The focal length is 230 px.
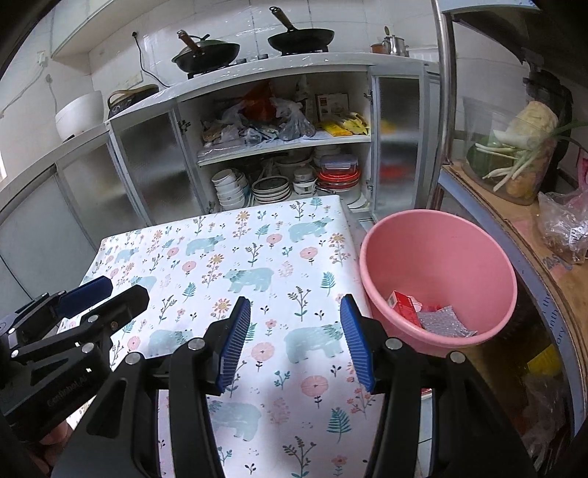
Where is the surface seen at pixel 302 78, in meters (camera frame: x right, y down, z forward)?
(0.032, -0.777, 0.867)

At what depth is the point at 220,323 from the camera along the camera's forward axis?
9.4 cm

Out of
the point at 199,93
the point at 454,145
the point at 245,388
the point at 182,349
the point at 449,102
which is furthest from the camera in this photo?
the point at 199,93

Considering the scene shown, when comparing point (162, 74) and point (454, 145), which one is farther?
point (162, 74)

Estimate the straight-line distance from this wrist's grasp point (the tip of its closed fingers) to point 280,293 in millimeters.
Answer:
129

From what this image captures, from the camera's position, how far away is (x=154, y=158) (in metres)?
0.60

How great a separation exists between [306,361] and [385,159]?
0.79 meters

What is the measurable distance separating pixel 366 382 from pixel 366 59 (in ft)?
2.97

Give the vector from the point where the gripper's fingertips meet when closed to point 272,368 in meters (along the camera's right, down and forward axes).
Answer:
(-0.022, 0.080, 0.058)

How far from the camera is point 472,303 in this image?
0.906ft

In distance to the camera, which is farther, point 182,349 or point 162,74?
point 162,74

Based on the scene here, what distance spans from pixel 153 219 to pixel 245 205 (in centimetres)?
59.4

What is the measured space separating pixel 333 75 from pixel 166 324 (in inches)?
53.09

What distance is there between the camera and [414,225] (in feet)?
1.05

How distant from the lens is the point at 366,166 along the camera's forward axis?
3.278 feet

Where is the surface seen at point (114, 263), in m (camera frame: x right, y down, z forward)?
(-0.351, 0.041, 0.337)

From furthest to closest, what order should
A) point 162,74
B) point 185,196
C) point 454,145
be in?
point 162,74 > point 185,196 > point 454,145

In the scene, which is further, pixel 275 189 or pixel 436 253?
pixel 275 189

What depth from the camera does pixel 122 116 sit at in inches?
16.19

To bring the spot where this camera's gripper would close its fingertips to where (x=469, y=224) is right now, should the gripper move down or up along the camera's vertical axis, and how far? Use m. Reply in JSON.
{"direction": "up", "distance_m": 0.065}

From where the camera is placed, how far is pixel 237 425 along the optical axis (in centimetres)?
14.4

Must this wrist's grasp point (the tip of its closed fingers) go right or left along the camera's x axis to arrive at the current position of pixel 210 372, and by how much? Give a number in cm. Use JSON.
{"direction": "left", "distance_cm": 3.1}

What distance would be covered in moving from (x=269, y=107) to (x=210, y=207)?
1.898 feet

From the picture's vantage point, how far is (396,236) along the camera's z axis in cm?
32.0

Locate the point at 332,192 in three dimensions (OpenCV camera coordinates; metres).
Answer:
(0.171, -0.231, 1.022)

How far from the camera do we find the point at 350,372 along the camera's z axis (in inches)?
6.68

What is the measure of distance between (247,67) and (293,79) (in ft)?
1.56
